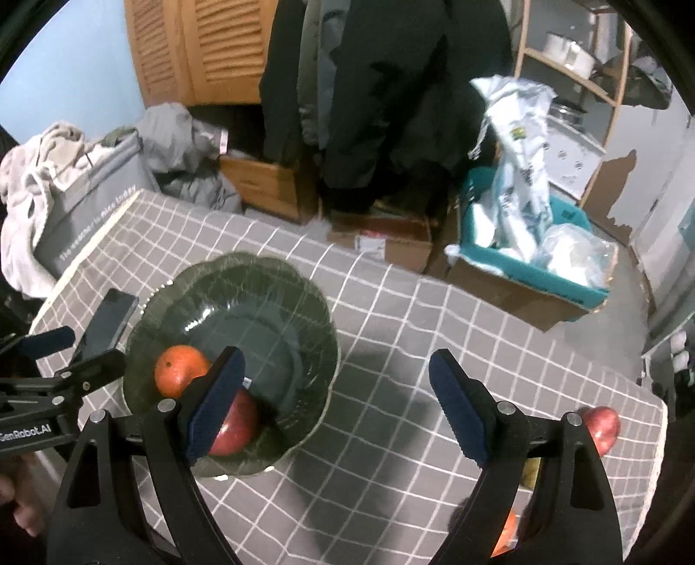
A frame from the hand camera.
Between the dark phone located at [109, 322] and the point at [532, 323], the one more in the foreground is the dark phone located at [109, 322].
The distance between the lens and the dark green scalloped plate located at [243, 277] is 13 inches.
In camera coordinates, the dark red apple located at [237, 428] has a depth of 8 inches.
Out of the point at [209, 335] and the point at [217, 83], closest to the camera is the point at [209, 335].
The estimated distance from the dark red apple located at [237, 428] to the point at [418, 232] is 26 inches.
